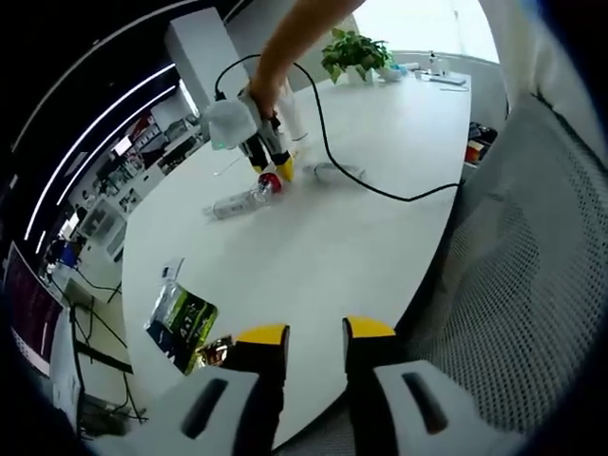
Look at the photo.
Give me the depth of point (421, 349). 140 mm
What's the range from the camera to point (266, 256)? 270 mm
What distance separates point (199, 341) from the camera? 207 mm
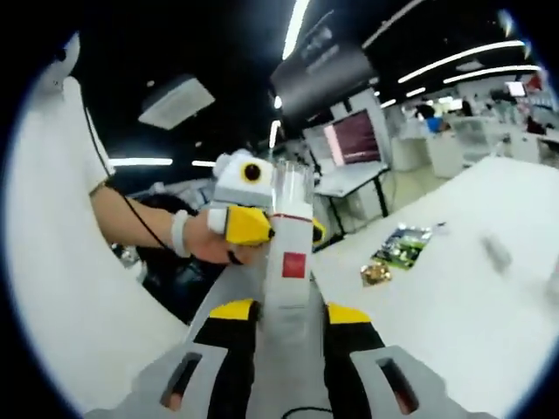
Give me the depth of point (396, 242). 411 mm
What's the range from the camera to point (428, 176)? 2398 mm
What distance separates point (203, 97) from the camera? 1941 mm
